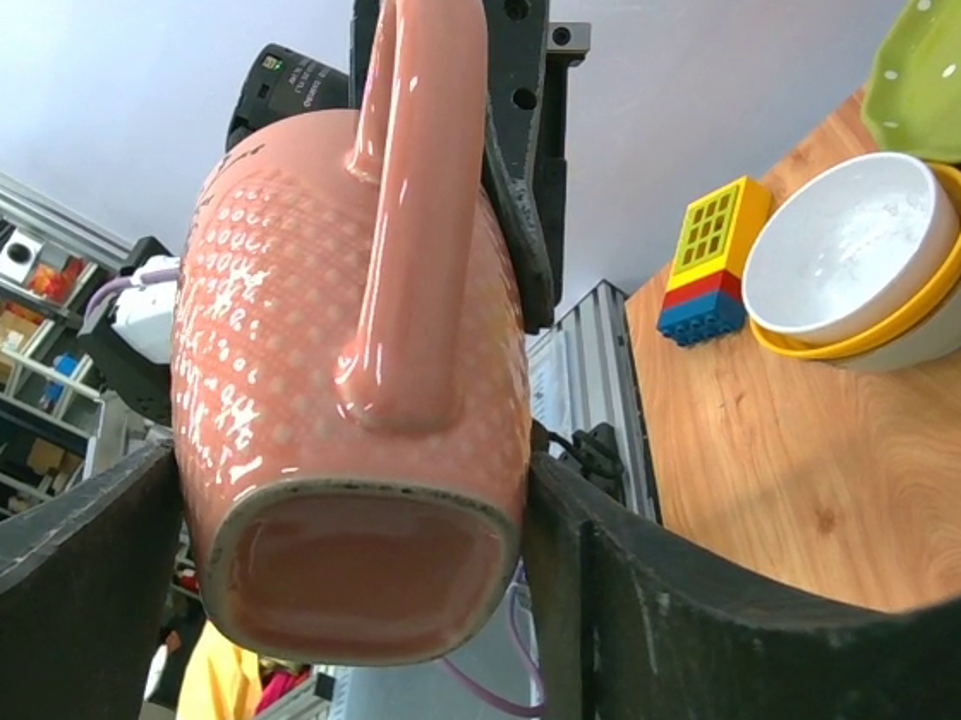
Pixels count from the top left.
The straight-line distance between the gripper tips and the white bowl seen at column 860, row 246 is 15.1 inches.
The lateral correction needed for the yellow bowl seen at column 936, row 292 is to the right.
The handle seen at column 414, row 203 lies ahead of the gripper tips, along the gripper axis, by 0.3 inches.
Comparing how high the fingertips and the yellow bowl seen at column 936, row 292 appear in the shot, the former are lower.
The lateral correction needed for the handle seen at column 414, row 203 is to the right.
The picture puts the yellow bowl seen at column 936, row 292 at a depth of 13.8 inches.
